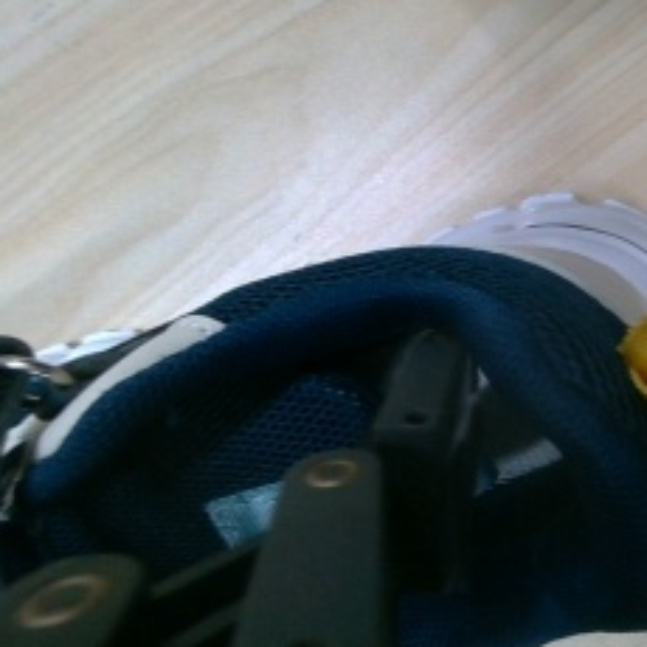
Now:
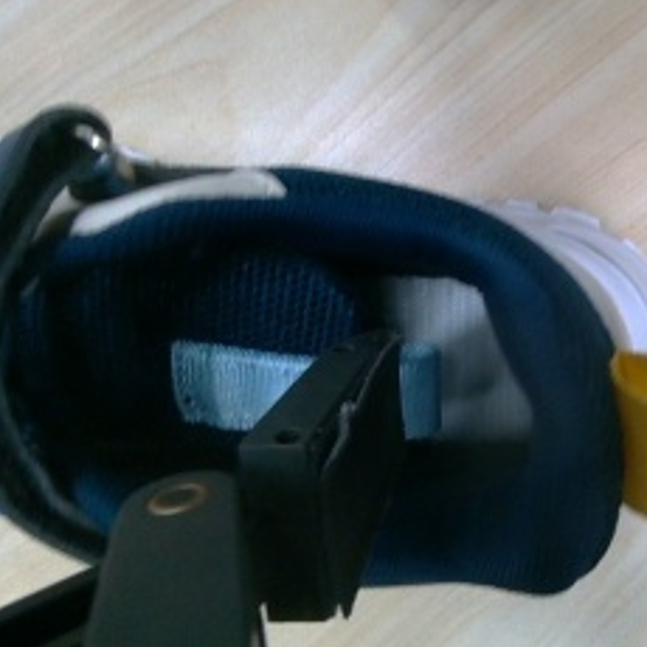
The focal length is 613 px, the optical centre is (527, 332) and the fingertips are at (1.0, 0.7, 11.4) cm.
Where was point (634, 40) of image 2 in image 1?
out of view
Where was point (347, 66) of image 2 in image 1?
[427, 78]
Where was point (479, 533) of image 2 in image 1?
[563, 585]
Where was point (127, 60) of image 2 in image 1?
[206, 61]
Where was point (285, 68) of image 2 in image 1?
[364, 77]
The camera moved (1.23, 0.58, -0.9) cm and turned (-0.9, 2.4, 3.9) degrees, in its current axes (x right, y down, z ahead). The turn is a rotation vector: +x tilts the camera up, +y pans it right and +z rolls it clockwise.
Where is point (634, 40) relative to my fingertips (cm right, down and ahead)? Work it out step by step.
Match in image 1: out of view, so can't triangulate
Depth: about 17.9 cm
Right of the camera = (x - centre x) * depth / focal length = (634 - 527) * 17.9 / 613 = 3.1 cm
Down from the camera = (y - centre y) * depth / focal length = (40 - 332) * 17.9 / 613 = -8.5 cm
From the fingertips = (right, down, depth) - fingertips = (3.1, -8.5, 17.9) - (1.0, 0.7, 11.4) = (2.1, -9.2, 6.5) cm
Between the fingers? no
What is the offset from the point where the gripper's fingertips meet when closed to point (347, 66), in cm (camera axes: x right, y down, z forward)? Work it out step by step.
Match in image 1: (427, 78)
Lens distortion: small
Without the rotation = (427, 78) rotated by (0.9, -2.4, -3.9) degrees = (382, 73)
Shift in x = 382 - 347 = 35 px
Pixels from centre = 382 - 527 = -145 px
Depth = (focal length * move right - pixels from centre * move ahead) / shift = (613 * 1.23 - (-145) * (-0.9)) / 35 = (753.99 - 130.5) / 35 = 623.49 / 35 = 17.8 cm
Right of the camera = (x - centre x) * depth / focal length = (347 - 527) * 17.8 / 613 = -5.2 cm
Down from the camera = (y - centre y) * depth / focal length = (66 - 332) * 17.8 / 613 = -7.7 cm
From the fingertips = (right, down, depth) - fingertips = (-5.2, -7.7, 17.8) - (1.0, 0.7, 11.4) = (-6.2, -8.4, 6.4) cm
Between the fingers? no
